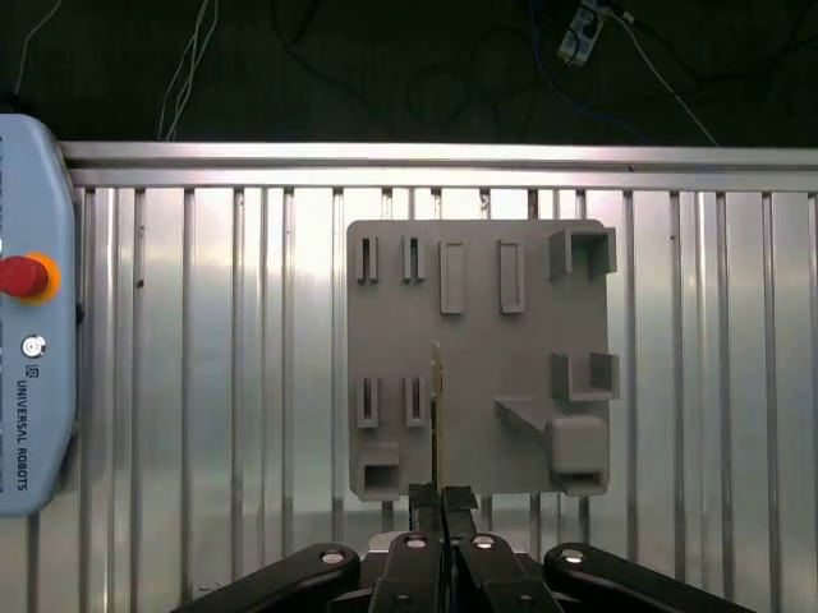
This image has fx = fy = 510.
How wide should I open the fingers to get around the grey fixture plate near (473, 267)?
Options: 0.474 m | 0.133 m | 0.310 m | 0.203 m

0.203 m

Give me the depth of the pale teach pendant near (32, 332).
Options: 0.365 m | 0.779 m | 1.666 m | 3.561 m

0.365 m

What's the range from the camera to the grey fixture plate near (473, 267)?
Options: 0.618 m | 0.403 m | 0.946 m

0.403 m

